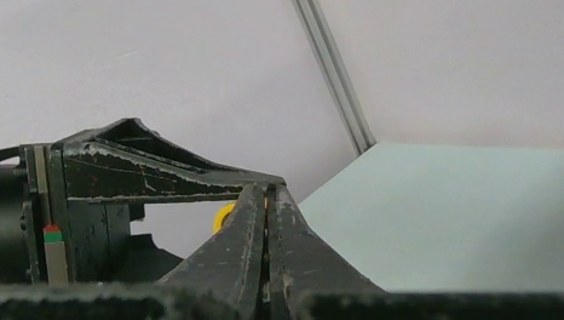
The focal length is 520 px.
What distance is the point at (529,183) from the camera at? Give it in mm. Number only. 637
Please report the distance between the lens and the point at (51,69). Give it in mm. Number only. 689
What's the as-the-crow-flies distance from the point at (519,267) to the point at (103,22)? Give it in mm. Number only. 607
Tell me the distance from the camera to the point at (547,89). Give it in mm. Number only. 652
depth from camera for the point at (178,163)
Give it in mm. Number only. 210
